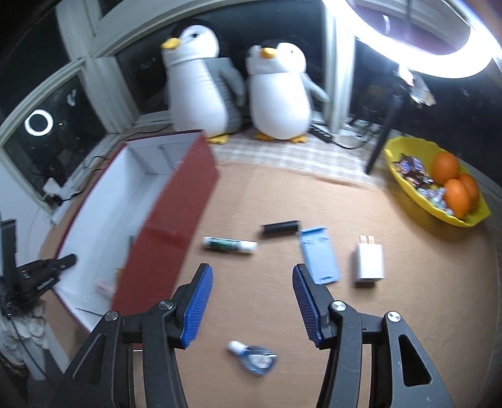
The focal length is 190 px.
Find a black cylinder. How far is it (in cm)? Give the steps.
Pixel: (290, 227)
Endpoints: (262, 230), (299, 226)
Span in pixels = sqrt((299 - 262)^2 + (230 - 226)^2) = 37 px
Real span ≈ 4.9 cm
Distance = focal length * real span / span in pixels = 190 * 4.9 / 37 = 25.2 cm
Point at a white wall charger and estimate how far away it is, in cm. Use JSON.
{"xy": [370, 252], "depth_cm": 21.1}
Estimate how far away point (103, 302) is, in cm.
23.6
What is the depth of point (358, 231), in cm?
25.2
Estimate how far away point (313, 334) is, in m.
0.068
